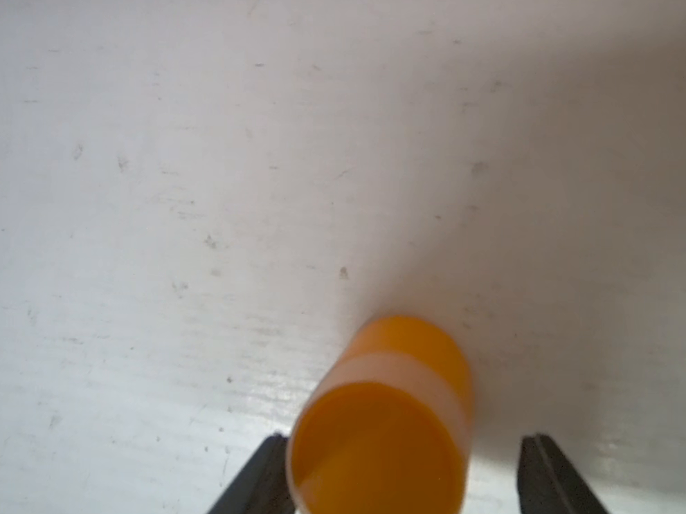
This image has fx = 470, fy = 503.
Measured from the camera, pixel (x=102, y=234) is 13.6 cm away.
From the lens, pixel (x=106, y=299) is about 14.0 cm away.
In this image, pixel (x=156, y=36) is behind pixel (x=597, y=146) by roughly 2.5 cm.
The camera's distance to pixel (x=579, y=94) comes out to 9.4 cm.
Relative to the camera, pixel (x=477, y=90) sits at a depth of 10.0 cm.
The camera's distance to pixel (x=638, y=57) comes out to 8.8 cm.
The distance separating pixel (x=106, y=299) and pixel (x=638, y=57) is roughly 14.5 cm.
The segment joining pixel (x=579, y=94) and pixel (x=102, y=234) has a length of 12.6 cm.
